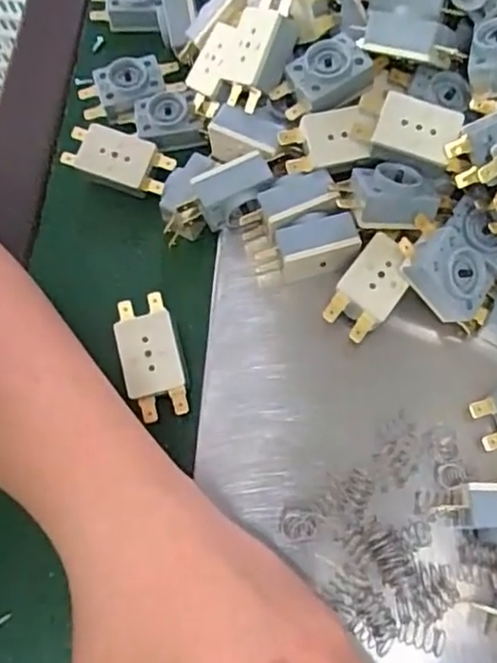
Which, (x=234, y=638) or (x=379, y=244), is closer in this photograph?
(x=234, y=638)

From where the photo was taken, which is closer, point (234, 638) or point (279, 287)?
point (234, 638)

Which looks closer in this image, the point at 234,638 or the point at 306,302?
the point at 234,638

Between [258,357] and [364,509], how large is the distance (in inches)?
3.26

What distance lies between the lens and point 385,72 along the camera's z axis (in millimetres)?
304

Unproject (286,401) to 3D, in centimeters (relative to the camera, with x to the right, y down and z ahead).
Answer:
(1.8, 3.2, 28.9)

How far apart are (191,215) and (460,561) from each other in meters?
0.198

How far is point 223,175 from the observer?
0.296 m

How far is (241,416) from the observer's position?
28.6 cm

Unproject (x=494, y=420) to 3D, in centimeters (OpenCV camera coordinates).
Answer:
(11.2, 4.0, 27.7)

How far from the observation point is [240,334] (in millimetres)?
298

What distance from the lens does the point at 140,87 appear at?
35.3cm

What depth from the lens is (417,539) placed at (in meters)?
0.262

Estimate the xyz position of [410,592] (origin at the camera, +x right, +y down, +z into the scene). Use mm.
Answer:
(67, 105, 255)

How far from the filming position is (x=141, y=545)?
0.720 feet

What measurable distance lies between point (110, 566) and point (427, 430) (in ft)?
0.470

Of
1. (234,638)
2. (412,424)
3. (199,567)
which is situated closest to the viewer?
(234,638)

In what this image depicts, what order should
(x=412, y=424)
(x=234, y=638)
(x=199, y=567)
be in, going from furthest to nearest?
(x=412, y=424) → (x=199, y=567) → (x=234, y=638)

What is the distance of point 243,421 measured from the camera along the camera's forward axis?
11.23 inches

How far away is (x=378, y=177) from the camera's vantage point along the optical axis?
28.3 centimetres

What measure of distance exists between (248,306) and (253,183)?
0.059 metres

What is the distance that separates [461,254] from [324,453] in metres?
0.106

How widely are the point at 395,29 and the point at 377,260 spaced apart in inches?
4.47
